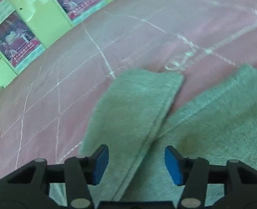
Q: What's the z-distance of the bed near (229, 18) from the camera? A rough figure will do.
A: About 28 cm
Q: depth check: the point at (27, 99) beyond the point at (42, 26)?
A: No
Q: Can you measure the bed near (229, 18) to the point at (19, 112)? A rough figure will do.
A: About 63 cm
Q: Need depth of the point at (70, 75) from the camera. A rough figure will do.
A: About 50 cm
